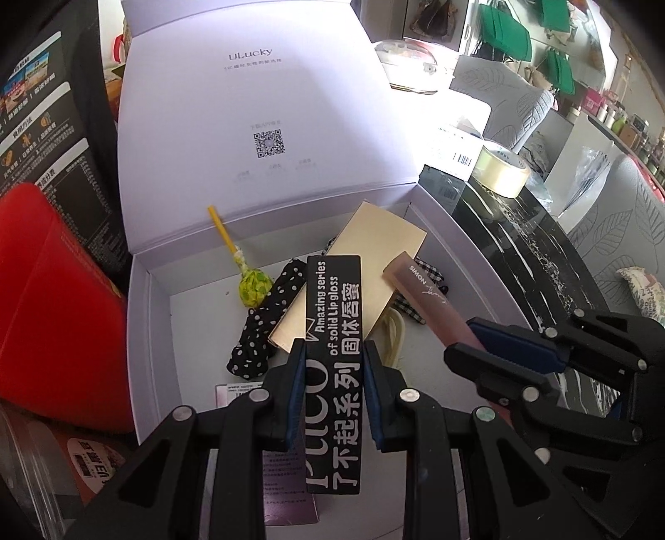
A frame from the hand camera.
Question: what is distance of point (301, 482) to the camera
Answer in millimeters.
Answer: Depth: 105 millimeters.

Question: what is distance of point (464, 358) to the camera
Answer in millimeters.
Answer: Depth: 101 millimeters.

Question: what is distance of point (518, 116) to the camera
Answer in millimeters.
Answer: Depth: 323 millimeters.

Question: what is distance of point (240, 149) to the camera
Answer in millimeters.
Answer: Depth: 144 millimeters.

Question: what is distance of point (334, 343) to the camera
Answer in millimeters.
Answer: Depth: 109 millimeters.

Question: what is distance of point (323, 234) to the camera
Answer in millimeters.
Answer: Depth: 195 millimeters.

